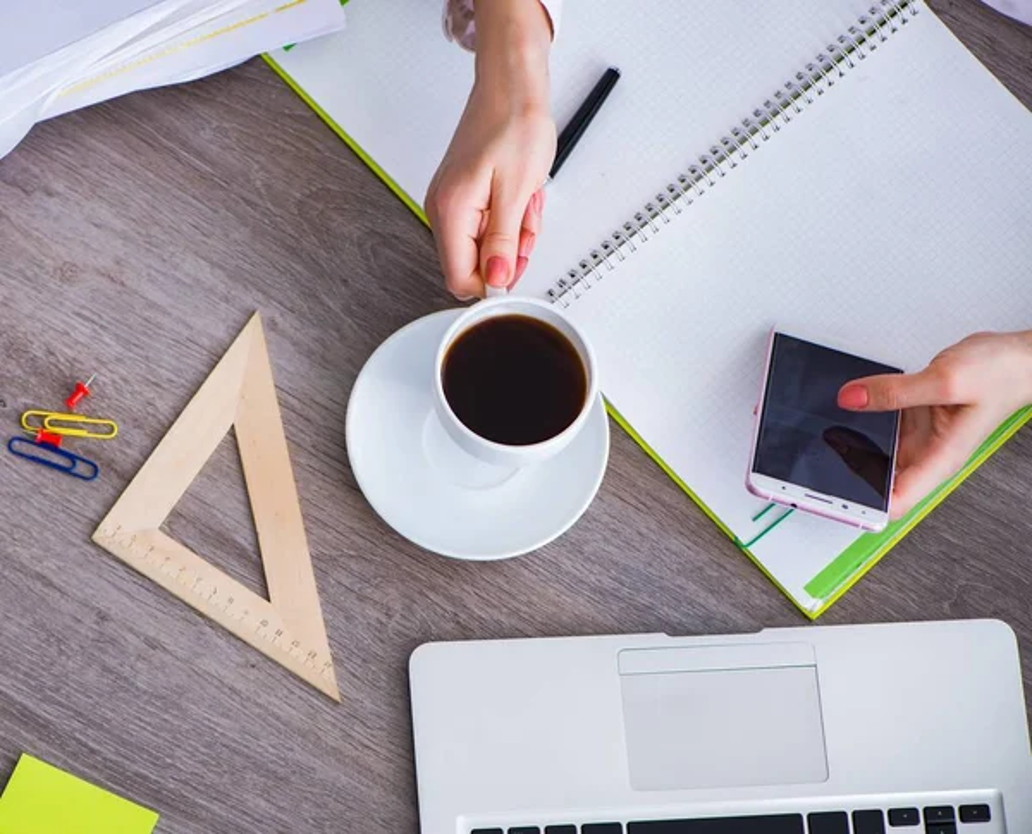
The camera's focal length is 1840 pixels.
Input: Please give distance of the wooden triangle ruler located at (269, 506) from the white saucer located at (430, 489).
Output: roughly 8.9 cm
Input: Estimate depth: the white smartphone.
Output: The camera is 100.9 cm from the white smartphone.
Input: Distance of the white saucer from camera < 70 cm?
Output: No.
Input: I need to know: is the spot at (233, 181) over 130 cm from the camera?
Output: No.
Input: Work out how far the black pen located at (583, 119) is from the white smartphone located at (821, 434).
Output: Roughly 22.2 cm.
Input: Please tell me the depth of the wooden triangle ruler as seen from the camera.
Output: Its depth is about 99.5 cm.
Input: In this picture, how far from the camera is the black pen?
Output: Estimated at 103.9 cm.
